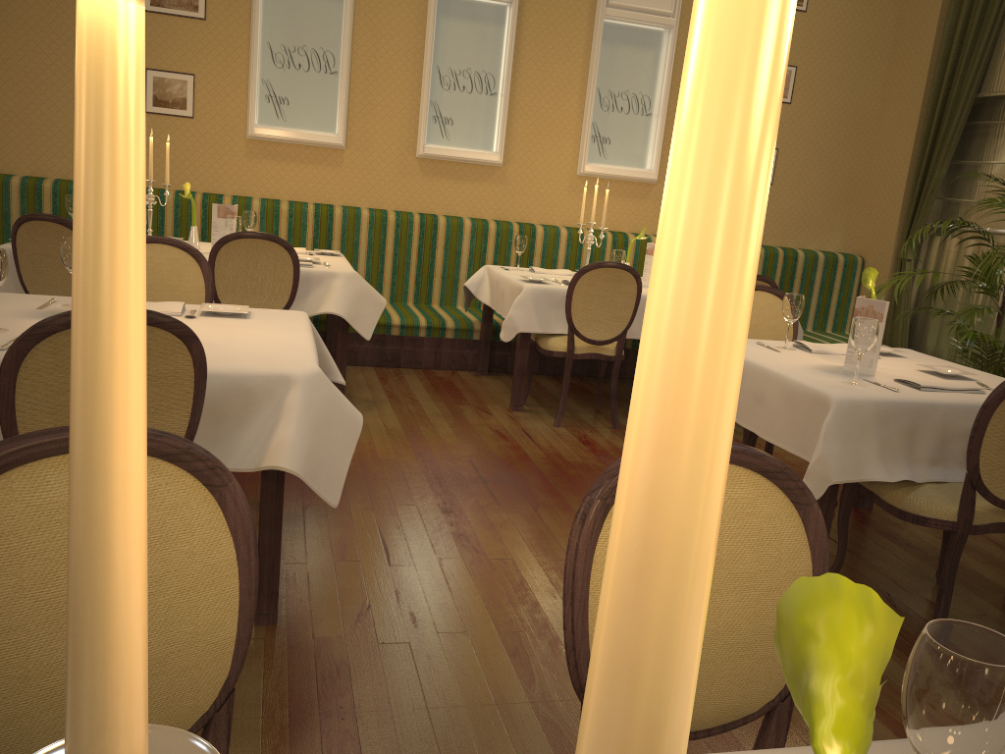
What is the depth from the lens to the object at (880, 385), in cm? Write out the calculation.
Opposite edges: (864, 379), (899, 391)
True size across the view ~ 12.5 cm
Apparent size = sqrt((899 - 864)**2 + (391 - 379)**2) = 37 px
Focal length ~ 870 px
Depth = focal length * true size / apparent size = 870 * 12.5 / 37 = 293.9 cm
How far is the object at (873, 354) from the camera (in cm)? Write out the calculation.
Opposite edges: (874, 299), (860, 375)
True size across the view ~ 28.6 cm
Apparent size = sqrt((874 - 860)**2 + (375 - 299)**2) = 77 px
Depth = focal length * true size / apparent size = 870 * 28.6 / 77 = 323.1 cm
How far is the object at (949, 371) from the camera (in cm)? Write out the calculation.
Opposite edges: (918, 369), (973, 375)
True size across the view ~ 21.5 cm
Apparent size = sqrt((973 - 918)**2 + (375 - 369)**2) = 55 px
Depth = focal length * true size / apparent size = 870 * 21.5 / 55 = 340.1 cm
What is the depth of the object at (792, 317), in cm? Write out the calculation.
Opposite edges: (788, 292), (788, 346)
True size across the view ~ 22.4 cm
Apparent size = 346 - 292 = 54 px
Depth = focal length * true size / apparent size = 870 * 22.4 / 54 = 360.9 cm
